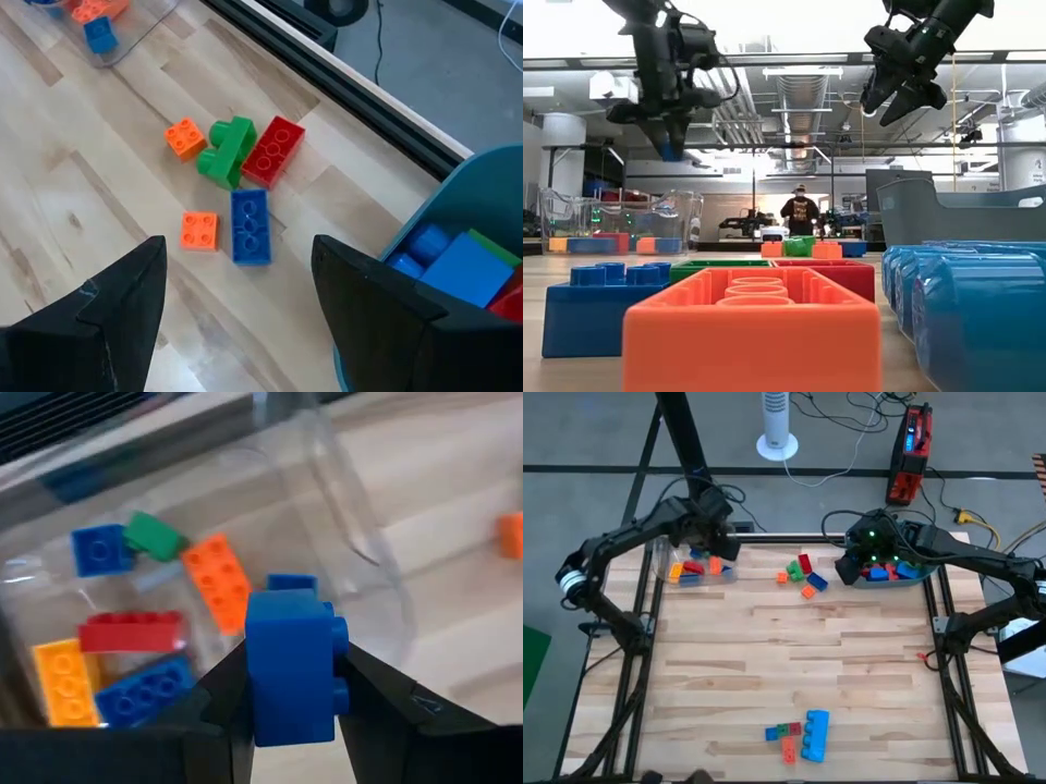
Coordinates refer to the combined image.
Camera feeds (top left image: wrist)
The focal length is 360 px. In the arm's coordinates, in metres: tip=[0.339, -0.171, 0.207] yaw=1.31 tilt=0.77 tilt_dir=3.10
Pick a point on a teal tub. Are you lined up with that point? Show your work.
Teal tub: pixel (499, 196)
Where the gripper would land, going straight down: (277, 306)
Gap right in the picture ≈ 0.153 m
Gap up in the picture ≈ 0.062 m
Picture right, in the arm's axes = (cos(yaw), sin(yaw)) = (cos(1.31), sin(1.31)) = (0.258, 0.966)
Picture up, in the arm's axes = (-sin(yaw), cos(yaw)) = (-0.966, 0.258)
Move = gap right × picture right + gap up × picture up = 0.153 × (0.258, 0.966) + 0.062 × (-0.966, 0.258) = (-0.020, 0.164) m
New position = tip + move = (0.339, -0.171) + (-0.020, 0.164) = (0.319, -0.007) m
Distance to move = √((-0.020)² + 0.164²) = 0.165 m
Lined up (within 0.02 m)? 0.165 ≥ 0.02, so no
